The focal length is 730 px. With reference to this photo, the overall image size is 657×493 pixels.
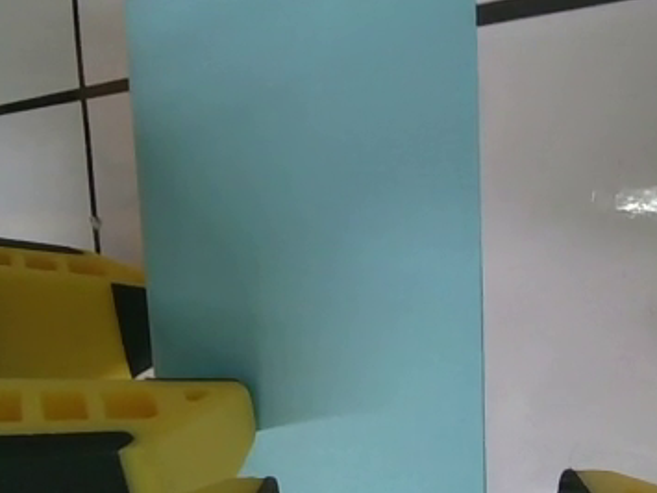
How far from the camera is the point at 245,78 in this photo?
16.6 centimetres

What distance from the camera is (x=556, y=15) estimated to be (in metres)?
0.12

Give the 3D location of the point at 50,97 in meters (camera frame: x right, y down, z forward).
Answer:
(-0.093, -0.050, 0.256)

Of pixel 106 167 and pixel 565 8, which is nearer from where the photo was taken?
pixel 565 8

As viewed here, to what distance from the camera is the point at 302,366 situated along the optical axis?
166 mm

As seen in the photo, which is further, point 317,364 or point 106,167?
point 106,167

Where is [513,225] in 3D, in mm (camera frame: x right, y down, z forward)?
(33, -4, 129)

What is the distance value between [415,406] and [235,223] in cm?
6.1

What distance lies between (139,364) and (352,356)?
76 millimetres

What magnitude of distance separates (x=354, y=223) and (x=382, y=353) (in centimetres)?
2.8

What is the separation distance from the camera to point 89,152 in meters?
0.24

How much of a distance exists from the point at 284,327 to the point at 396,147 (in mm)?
51

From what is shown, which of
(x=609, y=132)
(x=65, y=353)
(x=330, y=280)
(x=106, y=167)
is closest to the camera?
(x=609, y=132)

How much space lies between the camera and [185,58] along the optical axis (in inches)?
6.79

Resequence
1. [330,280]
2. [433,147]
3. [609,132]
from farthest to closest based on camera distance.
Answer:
1. [330,280]
2. [433,147]
3. [609,132]

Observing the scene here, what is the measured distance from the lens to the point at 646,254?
0.364 ft

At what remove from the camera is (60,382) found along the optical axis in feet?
0.48

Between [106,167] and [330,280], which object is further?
[106,167]

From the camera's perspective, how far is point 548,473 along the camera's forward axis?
0.13 m

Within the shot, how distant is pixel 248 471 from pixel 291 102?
88 mm

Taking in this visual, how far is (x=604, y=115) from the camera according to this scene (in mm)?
113

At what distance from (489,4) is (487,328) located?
0.193ft

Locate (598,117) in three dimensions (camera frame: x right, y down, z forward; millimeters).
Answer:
(44, -21, 114)
